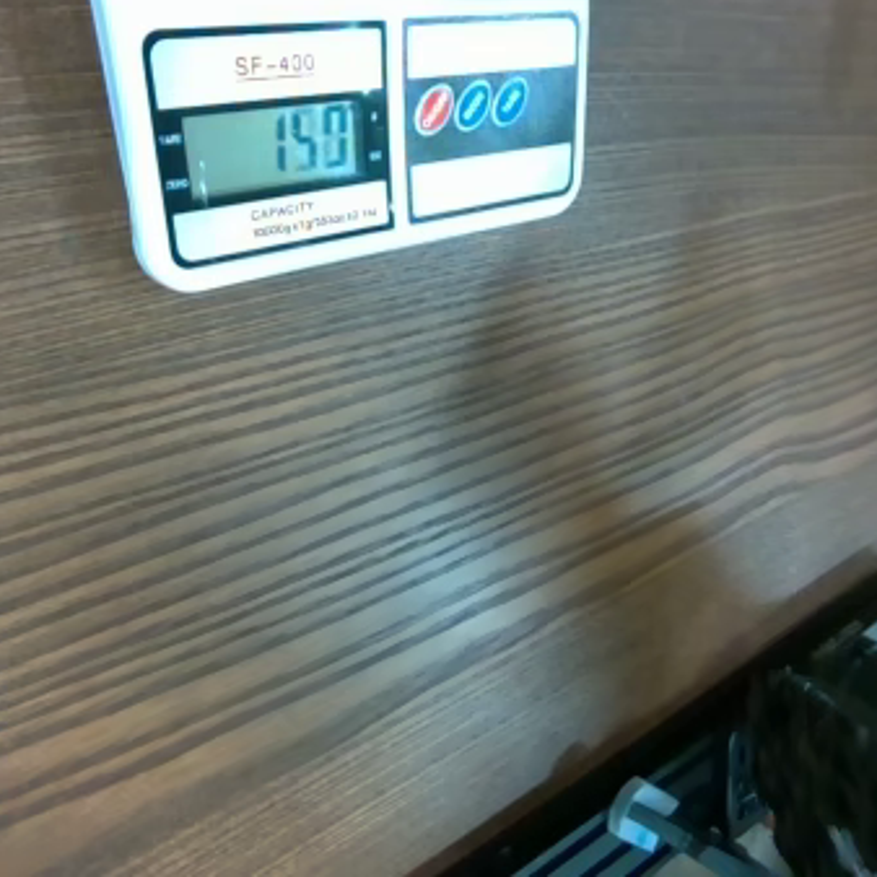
The distance between the lens and the scale located at <348, 81> is 220 millimeters.
The width across the display located at <286, 146> works out to 19 millimeters.
The estimated depth of the display located at <286, 146> from the camera is 215 millimeters.
